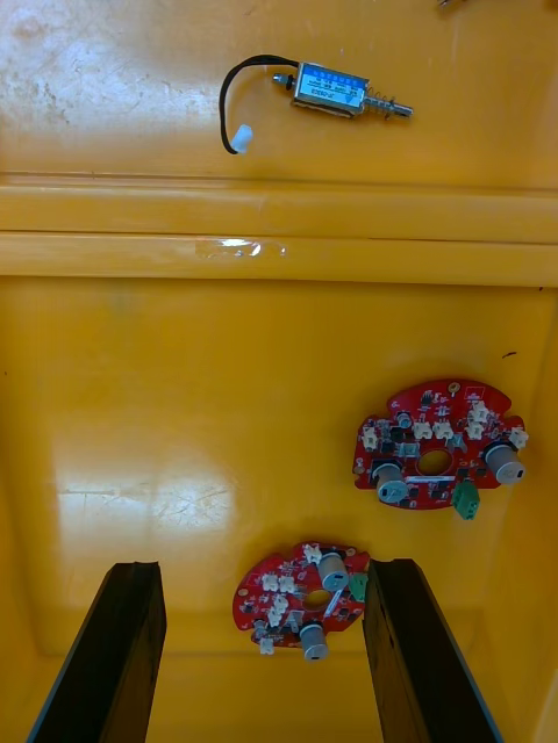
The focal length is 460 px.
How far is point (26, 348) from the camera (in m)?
0.24
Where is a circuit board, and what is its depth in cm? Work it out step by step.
Pixel: (459, 422)
Endpoints: (357, 475), (503, 418)
Apparent size = √((503 - 357)² + (475 - 418)²) = 157 px
Actual size ≈ 8.4 cm
Depth = focal length · actual size / apparent size = 460 · 8.4 / 157 = 24.6 cm
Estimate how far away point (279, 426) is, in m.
0.26
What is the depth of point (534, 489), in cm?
25.5
